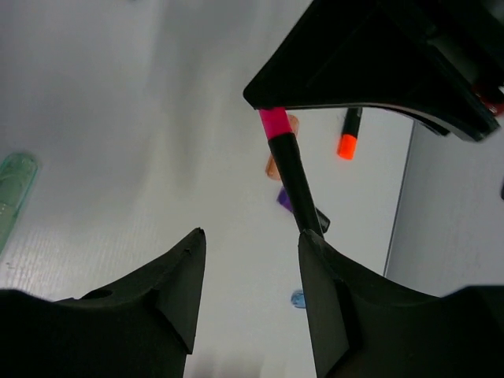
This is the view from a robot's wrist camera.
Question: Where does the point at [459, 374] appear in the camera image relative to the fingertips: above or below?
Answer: below

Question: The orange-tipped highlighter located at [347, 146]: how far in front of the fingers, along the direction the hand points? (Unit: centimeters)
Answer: 27.9cm

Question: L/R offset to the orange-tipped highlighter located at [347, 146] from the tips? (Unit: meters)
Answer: right by 0.142m

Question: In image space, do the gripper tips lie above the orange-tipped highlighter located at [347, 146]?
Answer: no

